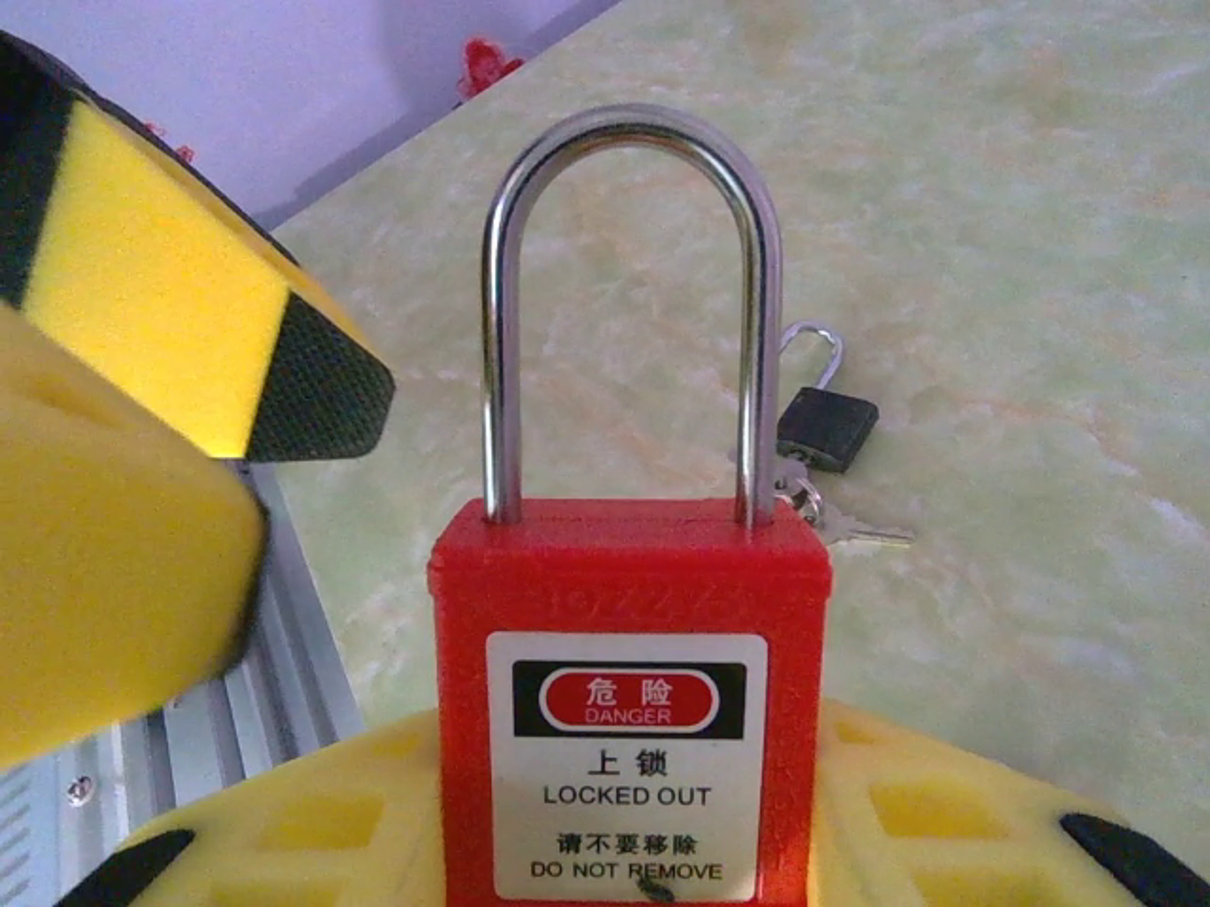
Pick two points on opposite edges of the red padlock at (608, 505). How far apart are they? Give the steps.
True size ≈ 3.7 cm
Endpoints: (466, 505), (793, 505)
Size in the image = 793 - 466 = 327 px
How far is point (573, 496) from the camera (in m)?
0.306
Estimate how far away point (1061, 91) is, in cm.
35.1
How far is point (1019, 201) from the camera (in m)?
0.320
